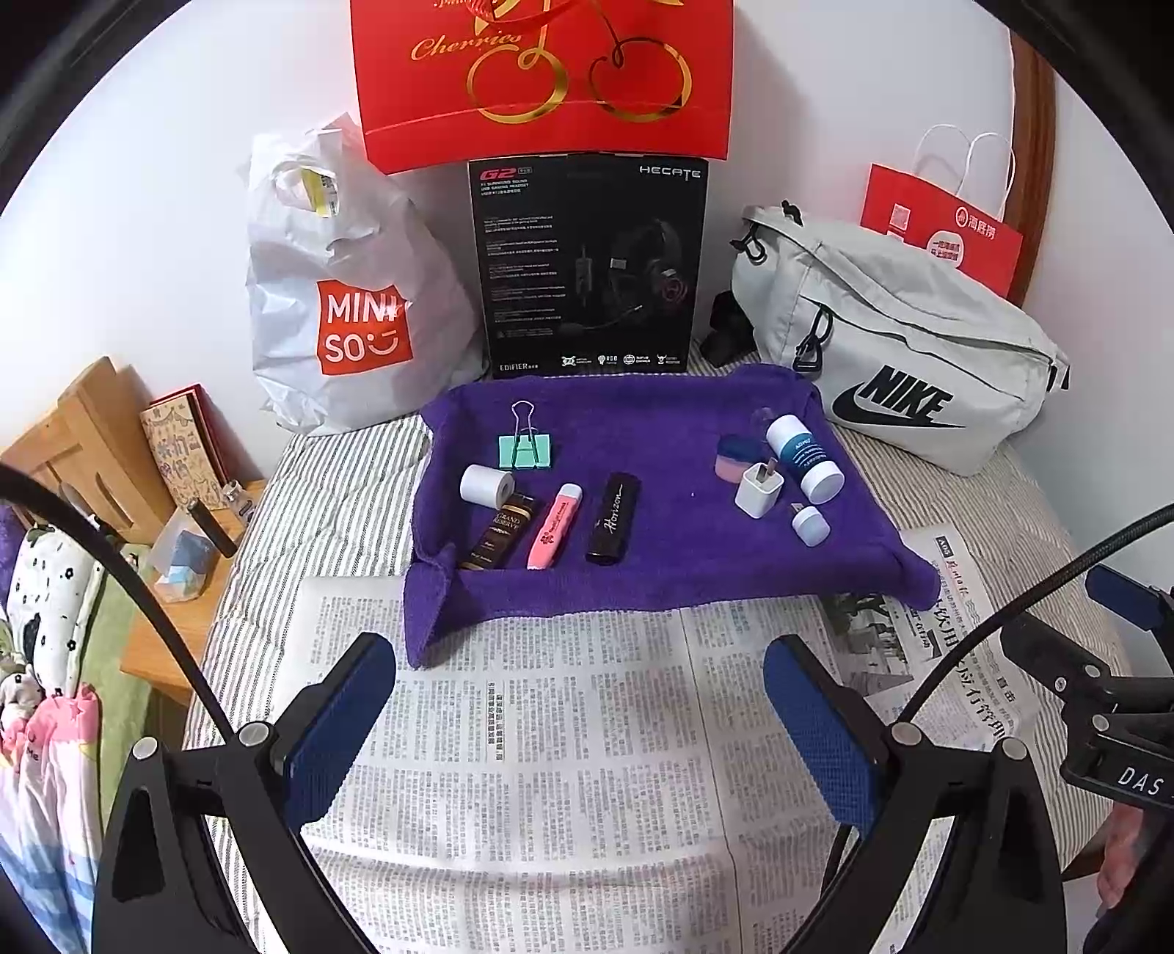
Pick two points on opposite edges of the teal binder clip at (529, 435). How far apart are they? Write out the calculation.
Physical span ~ 4.1 cm
Edges: (500, 435), (549, 435)
Apparent span = 549 - 500 = 49 px
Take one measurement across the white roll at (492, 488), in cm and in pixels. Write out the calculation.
Physical span ~ 3.9 cm
Edges: (461, 480), (512, 494)
Apparent span = sqrt((512 - 461)**2 + (494 - 480)**2) = 53 px
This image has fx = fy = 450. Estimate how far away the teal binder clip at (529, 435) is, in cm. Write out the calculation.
Distance from the camera = focal length * physical span / apparent span = 450 * 4.1 / 49 = 37.7 cm
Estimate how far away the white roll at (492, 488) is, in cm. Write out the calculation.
Distance from the camera = focal length * physical span / apparent span = 450 * 3.9 / 53 = 33.1 cm
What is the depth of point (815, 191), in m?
0.379
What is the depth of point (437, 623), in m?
0.261
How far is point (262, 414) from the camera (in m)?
0.553
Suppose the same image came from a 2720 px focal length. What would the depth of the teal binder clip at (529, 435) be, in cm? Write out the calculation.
Distance from the camera = focal length * physical span / apparent span = 2720 * 4.1 / 49 = 227.6 cm
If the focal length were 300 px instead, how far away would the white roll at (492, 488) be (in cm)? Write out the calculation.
Distance from the camera = focal length * physical span / apparent span = 300 * 3.9 / 53 = 22.1 cm
